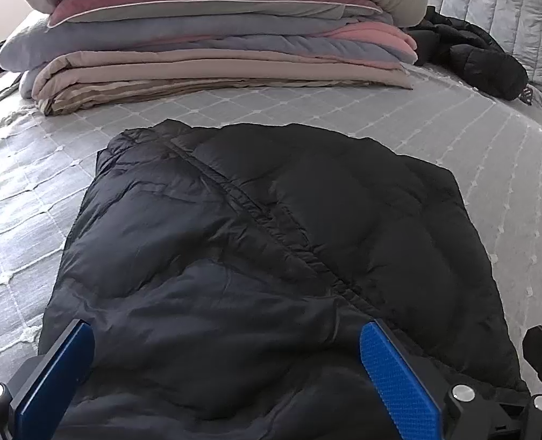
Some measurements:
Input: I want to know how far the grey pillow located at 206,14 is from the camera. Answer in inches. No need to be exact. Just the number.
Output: 21
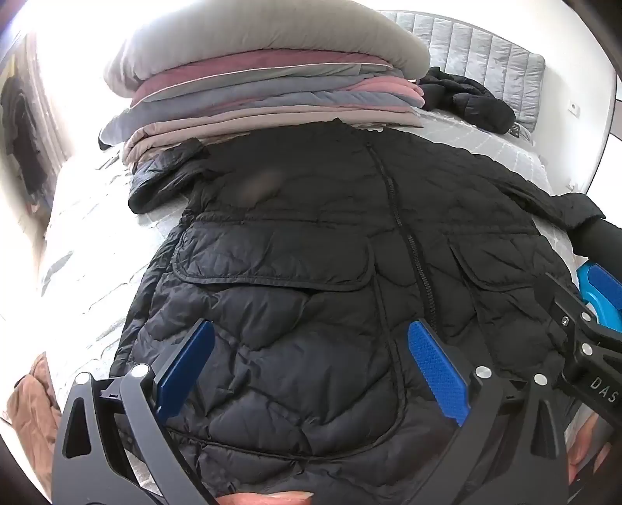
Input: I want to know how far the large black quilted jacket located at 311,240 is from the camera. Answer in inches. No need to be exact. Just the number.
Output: 10
